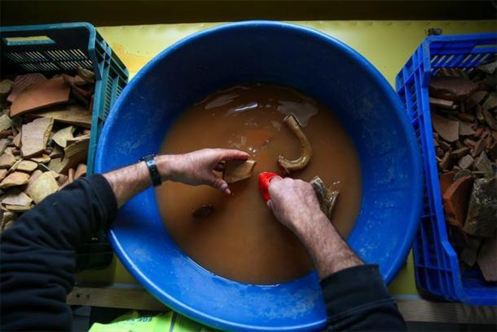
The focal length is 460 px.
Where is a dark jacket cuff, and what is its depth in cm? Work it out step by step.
Location: (354, 290)
Edge pixels: (324, 298), (383, 282)
Size in the image = √((383 − 324)² + (298 − 282)²) = 61 px
True size ≈ 10.1 cm
Distance from the camera = focal length × true size ÷ size in the image = 460 × 10.1 ÷ 61 = 76.2 cm
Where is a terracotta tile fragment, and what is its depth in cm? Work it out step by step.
Location: (41, 96)
Edge pixels: (10, 108), (68, 86)
Size in the image = √((68 − 10)² + (108 − 86)²) = 62 px
True size ≈ 14.2 cm
Distance from the camera = focal length × true size ÷ size in the image = 460 × 14.2 ÷ 62 = 105.4 cm
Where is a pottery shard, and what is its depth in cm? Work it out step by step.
Location: (68, 115)
Edge pixels: (30, 113), (90, 117)
Size in the image = √((90 − 30)² + (117 − 113)²) = 60 px
True size ≈ 13.7 cm
Distance from the camera = focal length × true size ÷ size in the image = 460 × 13.7 ÷ 60 = 105.0 cm
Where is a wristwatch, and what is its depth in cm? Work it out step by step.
Location: (152, 169)
Edge pixels: (147, 155), (158, 184)
Size in the image = √((158 − 147)² + (184 − 155)²) = 31 px
True size ≈ 6.1 cm
Distance from the camera = focal length × true size ÷ size in the image = 460 × 6.1 ÷ 31 = 90.5 cm
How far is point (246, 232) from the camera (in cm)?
99.5
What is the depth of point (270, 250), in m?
0.98
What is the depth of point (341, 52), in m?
0.89
